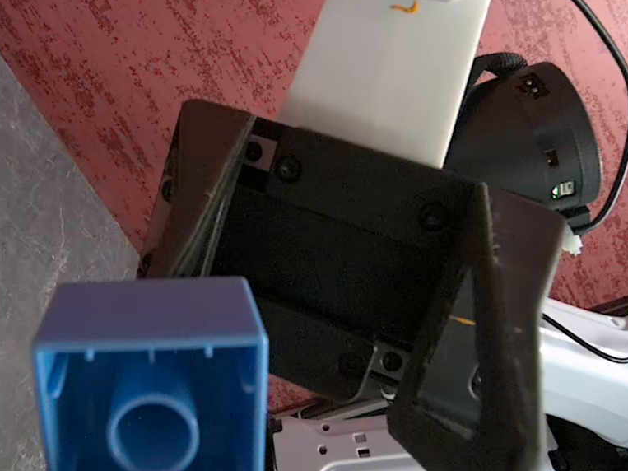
Order the point at x=197, y=457 and the point at x=381, y=280 by distance to the camera: which is closest? The point at x=197, y=457
From this vantage point, how far off is the point at x=346, y=230? ~0.170 meters
What distance is the point at x=182, y=18 from the camera at? ~0.594 meters
Give me the range from the camera to the point at x=1, y=375. ~0.395 meters
What distance separates the point at x=346, y=230 from the point at x=197, y=457? ~0.095 meters
